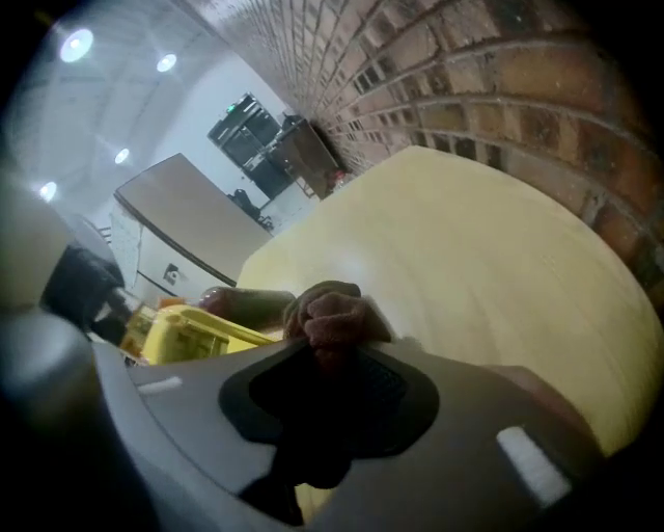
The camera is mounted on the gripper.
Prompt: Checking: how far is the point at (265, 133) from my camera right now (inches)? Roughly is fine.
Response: approximately 142 in

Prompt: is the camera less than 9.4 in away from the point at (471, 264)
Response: yes

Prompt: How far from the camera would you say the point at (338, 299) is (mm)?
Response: approximately 102 mm

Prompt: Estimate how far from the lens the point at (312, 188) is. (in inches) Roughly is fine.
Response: approximately 69 in

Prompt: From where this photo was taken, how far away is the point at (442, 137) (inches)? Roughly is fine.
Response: approximately 8 in

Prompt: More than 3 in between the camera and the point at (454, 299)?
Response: yes

